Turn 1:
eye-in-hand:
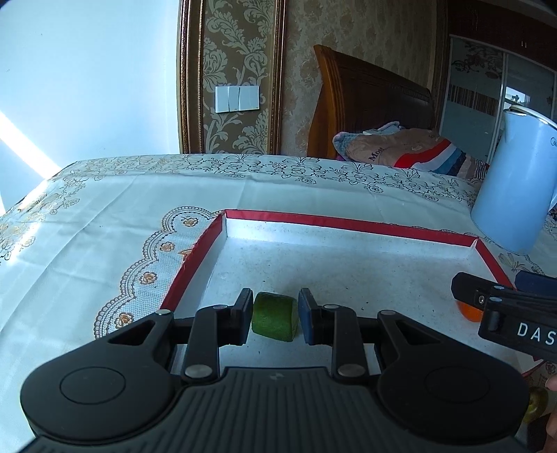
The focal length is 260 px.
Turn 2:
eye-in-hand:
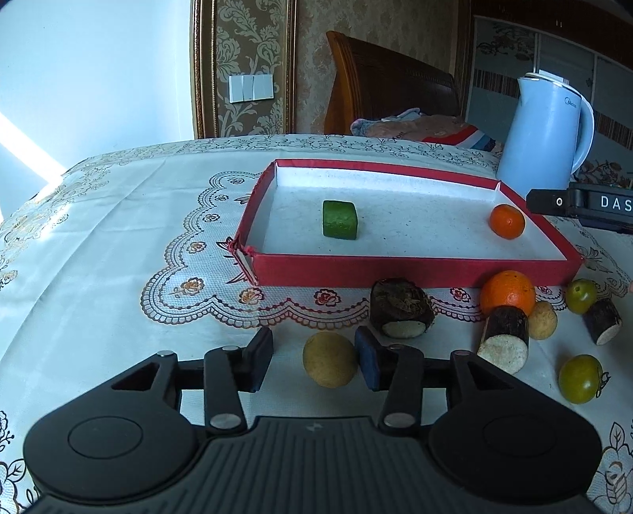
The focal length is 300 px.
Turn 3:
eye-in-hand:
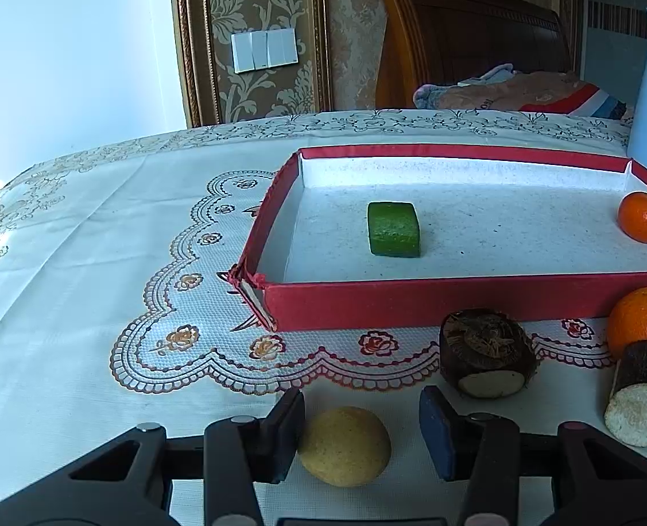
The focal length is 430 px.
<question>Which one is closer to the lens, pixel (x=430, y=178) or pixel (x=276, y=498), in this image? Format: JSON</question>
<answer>{"answer": "pixel (x=276, y=498)"}</answer>
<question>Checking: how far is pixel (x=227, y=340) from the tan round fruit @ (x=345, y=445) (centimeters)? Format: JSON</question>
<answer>{"answer_cm": 10.2}</answer>
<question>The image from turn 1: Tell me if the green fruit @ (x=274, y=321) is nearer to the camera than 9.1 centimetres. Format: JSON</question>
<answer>{"answer": false}</answer>
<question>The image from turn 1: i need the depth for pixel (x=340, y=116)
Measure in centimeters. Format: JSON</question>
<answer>{"answer_cm": 104.8}</answer>
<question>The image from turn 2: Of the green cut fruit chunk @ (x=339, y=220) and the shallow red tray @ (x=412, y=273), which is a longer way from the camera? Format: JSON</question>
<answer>{"answer": "green cut fruit chunk"}</answer>
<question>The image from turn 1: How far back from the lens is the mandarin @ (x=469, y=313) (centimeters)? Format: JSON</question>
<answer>{"answer_cm": 18.8}</answer>
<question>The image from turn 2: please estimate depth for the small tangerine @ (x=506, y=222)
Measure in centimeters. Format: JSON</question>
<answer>{"answer_cm": 27.0}</answer>
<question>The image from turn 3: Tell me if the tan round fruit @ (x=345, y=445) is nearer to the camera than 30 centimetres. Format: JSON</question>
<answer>{"answer": true}</answer>
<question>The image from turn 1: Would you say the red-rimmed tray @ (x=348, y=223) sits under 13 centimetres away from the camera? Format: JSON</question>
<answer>{"answer": false}</answer>
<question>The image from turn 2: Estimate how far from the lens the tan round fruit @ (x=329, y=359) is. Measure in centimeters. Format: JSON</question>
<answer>{"answer_cm": 12.9}</answer>
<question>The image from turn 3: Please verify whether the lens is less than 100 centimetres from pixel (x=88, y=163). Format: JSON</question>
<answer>{"answer": true}</answer>
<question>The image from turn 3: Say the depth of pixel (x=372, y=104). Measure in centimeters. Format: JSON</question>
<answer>{"answer_cm": 125.8}</answer>
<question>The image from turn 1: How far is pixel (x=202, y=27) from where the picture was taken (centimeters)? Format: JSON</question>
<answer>{"answer_cm": 57.5}</answer>
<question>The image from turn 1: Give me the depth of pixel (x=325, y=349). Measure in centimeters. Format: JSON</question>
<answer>{"answer_cm": 17.8}</answer>
